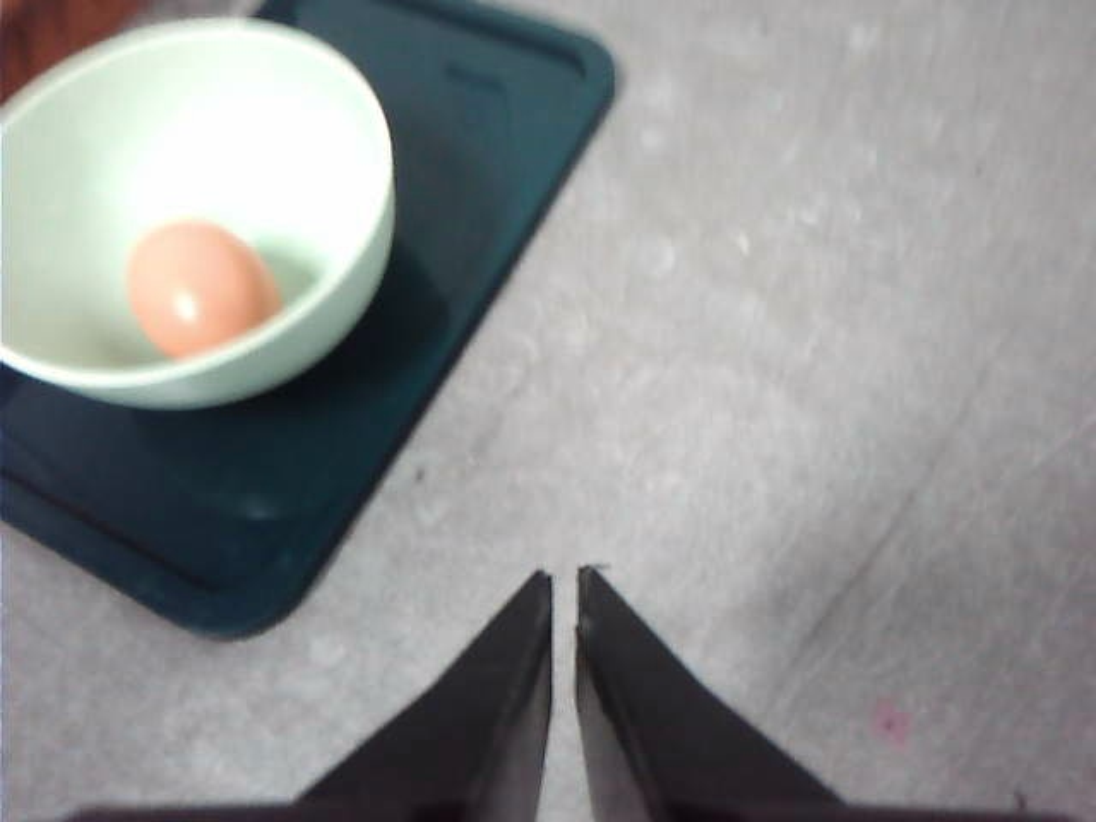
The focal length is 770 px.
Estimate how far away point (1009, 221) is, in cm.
28.5
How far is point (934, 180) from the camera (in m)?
0.294
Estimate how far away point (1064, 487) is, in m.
0.243
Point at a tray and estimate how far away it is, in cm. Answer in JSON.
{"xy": [499, 139], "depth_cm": 30.7}
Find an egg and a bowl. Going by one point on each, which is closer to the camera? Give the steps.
Egg: pixel (202, 285), depth ≈ 23.3 cm
Bowl: pixel (334, 190), depth ≈ 26.8 cm
Comparison: 23.3 < 26.8
Answer: egg
